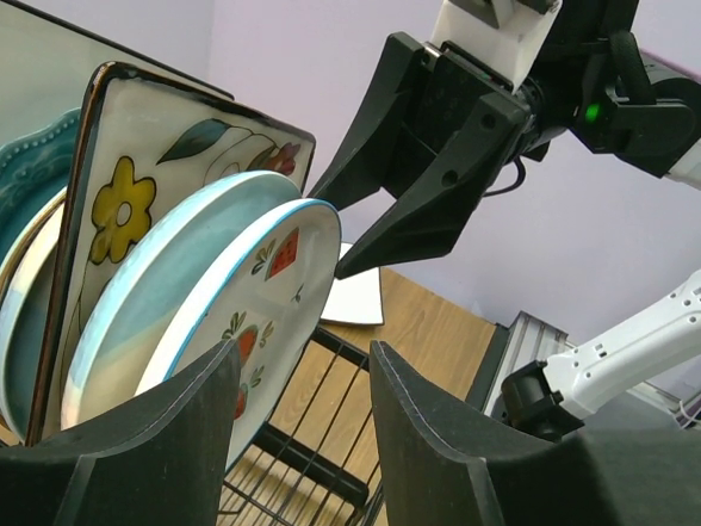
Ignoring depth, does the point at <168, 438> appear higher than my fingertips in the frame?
No.
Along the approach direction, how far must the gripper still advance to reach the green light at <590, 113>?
In the pointing direction, the distance still to close between the jaws and the green light at <590, 113> is 197 mm.
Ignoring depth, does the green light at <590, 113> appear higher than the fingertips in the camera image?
Yes.
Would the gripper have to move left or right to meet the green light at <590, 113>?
Compared with the jaws, the green light at <590, 113> is off to the right.
